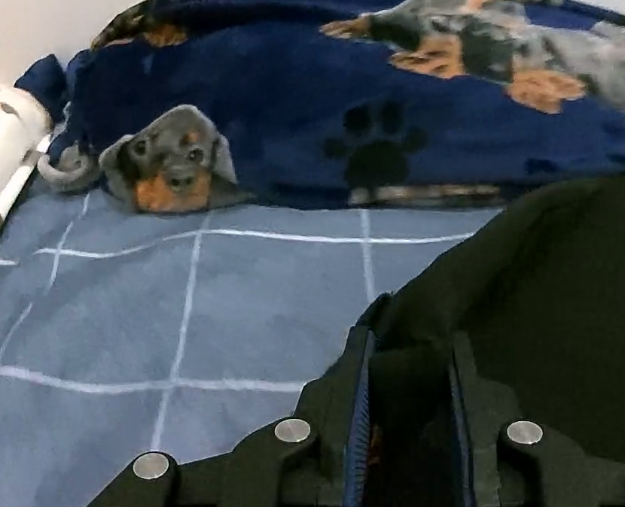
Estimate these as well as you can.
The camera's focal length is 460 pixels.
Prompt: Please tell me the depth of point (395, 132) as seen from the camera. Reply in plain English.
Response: About 34.8cm.

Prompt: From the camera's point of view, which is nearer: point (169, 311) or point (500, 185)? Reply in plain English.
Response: Looks like point (169, 311).

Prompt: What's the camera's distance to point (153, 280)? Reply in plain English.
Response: The camera is 31.3cm from point (153, 280).

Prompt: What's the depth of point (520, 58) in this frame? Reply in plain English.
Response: The camera is 36.2cm from point (520, 58).

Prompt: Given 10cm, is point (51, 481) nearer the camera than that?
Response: no

